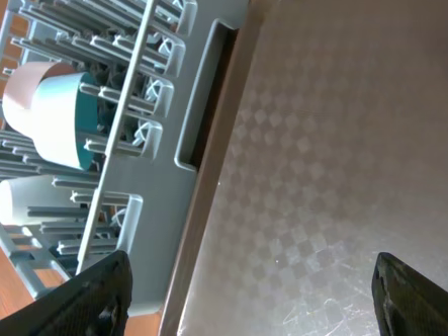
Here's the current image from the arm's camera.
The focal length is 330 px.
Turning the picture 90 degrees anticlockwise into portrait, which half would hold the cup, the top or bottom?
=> Bottom
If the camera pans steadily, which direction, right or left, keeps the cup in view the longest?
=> Left
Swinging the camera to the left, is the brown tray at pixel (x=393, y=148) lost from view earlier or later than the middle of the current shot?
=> Earlier
